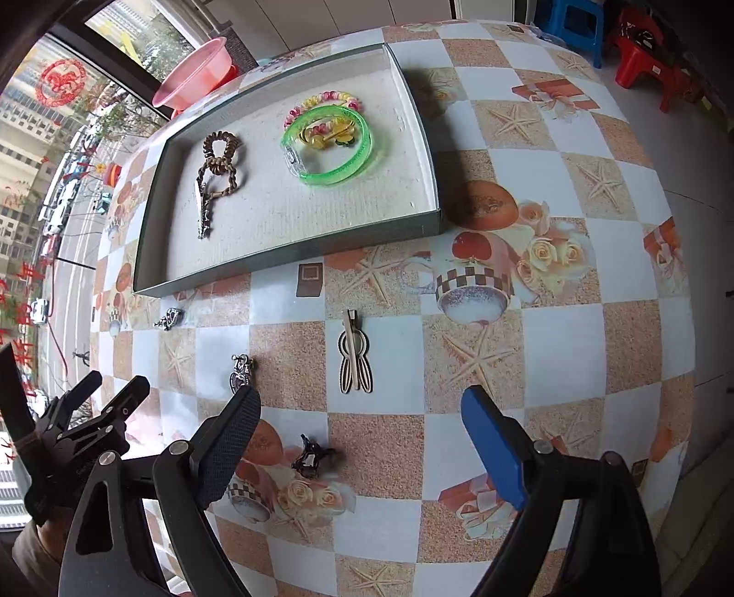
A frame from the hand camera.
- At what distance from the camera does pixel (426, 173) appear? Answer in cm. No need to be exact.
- 18cm
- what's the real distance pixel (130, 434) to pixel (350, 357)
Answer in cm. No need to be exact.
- 33cm
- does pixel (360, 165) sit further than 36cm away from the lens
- no
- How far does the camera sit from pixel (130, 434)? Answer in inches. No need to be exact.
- 10in
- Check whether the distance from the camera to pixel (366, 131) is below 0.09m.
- no
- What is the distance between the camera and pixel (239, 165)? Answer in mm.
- 238mm
